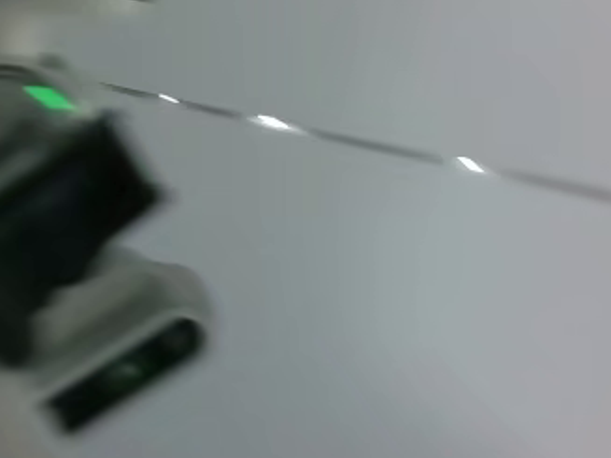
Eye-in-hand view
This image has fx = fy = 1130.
(1) Looking at this photo, what's the depth of pixel (550, 101)?
Solution: 92.3cm
(2) How far are pixel (432, 232) and pixel (206, 210) from each other?
Solution: 19.4cm
(3) Estimate how far from the lens pixel (206, 210) is.
Solution: 85.8cm
(4) Distance of pixel (554, 443) from the lens?
Solution: 105.8cm
(5) In this picture, how far from the camera is pixel (542, 2)?
Solution: 88.7cm
(6) Need depth of pixel (432, 232) from the camera.
Solution: 93.3cm
(7) Compute the depth of pixel (124, 94) in camera coordinates.
Solution: 80.2cm
(8) Report the point-to-point distance between pixel (550, 101) and pixel (542, 2).
Solution: 8.2cm
